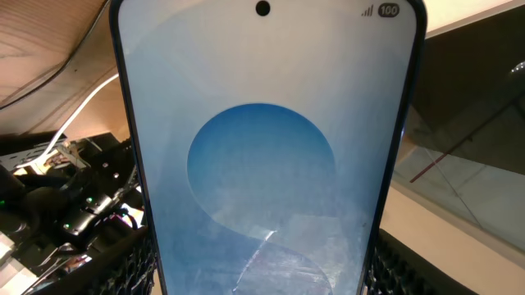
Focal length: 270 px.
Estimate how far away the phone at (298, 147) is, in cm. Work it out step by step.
Actual span: about 7.9 cm
Endpoints: (134, 147), (397, 147)
Apparent span = 397 - 134 = 263 px
Distance = focal length * actual span / apparent span = 270 * 7.9 / 263 = 8.1 cm
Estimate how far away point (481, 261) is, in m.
1.148
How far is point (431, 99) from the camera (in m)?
0.824
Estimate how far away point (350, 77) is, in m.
0.073
